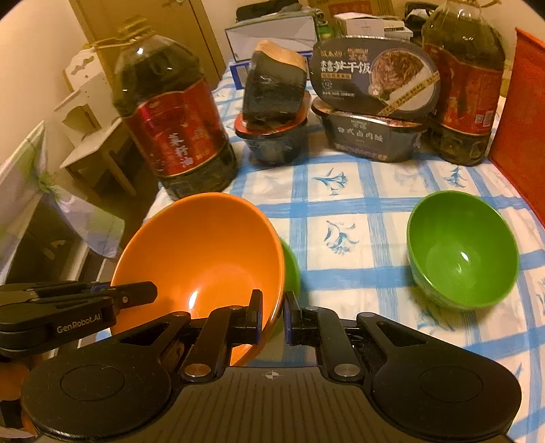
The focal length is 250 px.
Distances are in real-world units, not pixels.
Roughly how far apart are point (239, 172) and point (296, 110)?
0.546 ft

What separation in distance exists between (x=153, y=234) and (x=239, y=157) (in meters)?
0.348

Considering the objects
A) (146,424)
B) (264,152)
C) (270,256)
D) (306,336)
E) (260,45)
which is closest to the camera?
(146,424)

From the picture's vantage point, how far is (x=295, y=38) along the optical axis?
58.2 cm

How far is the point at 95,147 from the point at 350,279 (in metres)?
1.350

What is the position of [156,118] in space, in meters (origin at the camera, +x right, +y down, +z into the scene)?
(-0.167, -0.167, 0.312)

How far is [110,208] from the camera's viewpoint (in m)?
1.338

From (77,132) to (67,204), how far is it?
101.1 centimetres

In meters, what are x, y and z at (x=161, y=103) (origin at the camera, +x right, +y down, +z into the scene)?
(-0.155, -0.183, 0.296)

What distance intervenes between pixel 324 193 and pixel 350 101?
0.518 feet

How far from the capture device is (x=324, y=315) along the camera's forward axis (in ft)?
0.302

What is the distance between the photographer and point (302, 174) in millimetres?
427

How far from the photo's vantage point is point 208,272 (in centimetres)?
21.3

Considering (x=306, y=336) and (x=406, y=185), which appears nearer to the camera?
(x=306, y=336)

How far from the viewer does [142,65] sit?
0.259 m

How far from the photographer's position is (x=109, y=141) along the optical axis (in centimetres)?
109.5

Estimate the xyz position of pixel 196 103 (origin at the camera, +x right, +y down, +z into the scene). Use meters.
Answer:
(-0.112, -0.196, 0.331)

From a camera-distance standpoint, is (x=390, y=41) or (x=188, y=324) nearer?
(x=188, y=324)

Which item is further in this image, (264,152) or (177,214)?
(264,152)

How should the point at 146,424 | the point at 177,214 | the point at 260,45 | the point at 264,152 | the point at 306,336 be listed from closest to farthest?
the point at 146,424
the point at 306,336
the point at 177,214
the point at 260,45
the point at 264,152

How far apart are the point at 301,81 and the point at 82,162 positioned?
1319mm

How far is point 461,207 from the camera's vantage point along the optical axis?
251mm

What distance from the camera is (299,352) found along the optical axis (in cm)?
26.6
